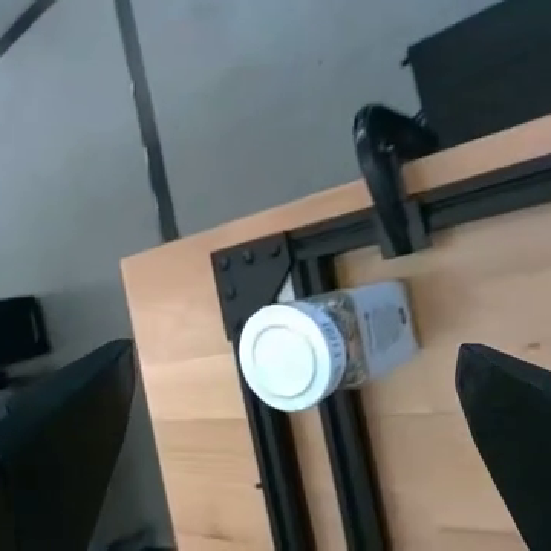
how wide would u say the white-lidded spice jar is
3.8 centimeters.

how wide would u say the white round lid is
4.5 centimeters.

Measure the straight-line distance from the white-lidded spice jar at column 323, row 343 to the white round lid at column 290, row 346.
1.4 centimeters.

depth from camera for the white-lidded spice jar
19.3 centimeters.

